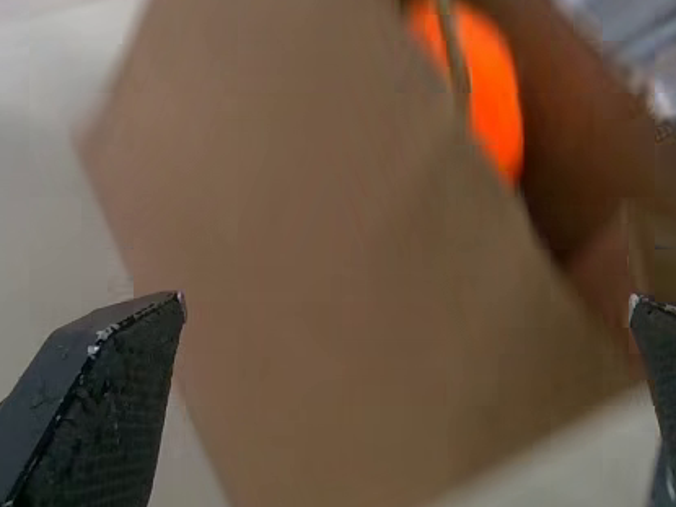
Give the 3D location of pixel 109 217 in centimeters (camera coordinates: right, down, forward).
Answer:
(-8.6, -1.4, 24.6)

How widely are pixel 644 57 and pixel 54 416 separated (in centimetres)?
87.4

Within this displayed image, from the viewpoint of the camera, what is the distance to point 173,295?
97 mm

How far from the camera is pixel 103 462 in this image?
6.8cm

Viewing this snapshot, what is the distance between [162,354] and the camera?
0.089 meters

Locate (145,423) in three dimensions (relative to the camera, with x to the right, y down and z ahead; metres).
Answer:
(-0.024, 0.022, 0.081)

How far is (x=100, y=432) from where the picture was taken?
6.8cm

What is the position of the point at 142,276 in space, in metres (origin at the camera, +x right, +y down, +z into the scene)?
(-0.070, 0.008, 0.232)

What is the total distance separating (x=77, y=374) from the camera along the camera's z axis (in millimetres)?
66

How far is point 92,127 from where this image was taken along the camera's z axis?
25.1 cm

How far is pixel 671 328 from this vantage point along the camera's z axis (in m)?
0.090

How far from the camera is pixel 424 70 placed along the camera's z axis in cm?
13.6

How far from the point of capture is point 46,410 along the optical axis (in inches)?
2.44
